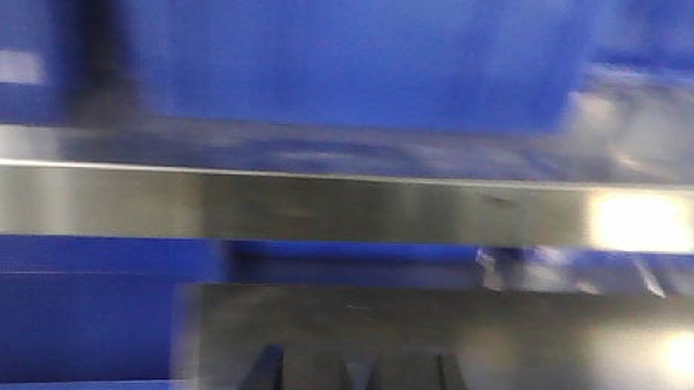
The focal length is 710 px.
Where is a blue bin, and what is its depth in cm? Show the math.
Pixel: (396, 22)
Edge pixels: (124, 25), (603, 25)
Size in pixels = 603 - 124 = 479 px
Real size ≈ 28.9 cm
Distance = focal length * real size / size in pixels = 710 * 28.9 / 479 = 42.8 cm
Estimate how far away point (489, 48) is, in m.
0.449
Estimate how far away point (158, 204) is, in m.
0.442
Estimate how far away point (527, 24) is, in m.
0.442
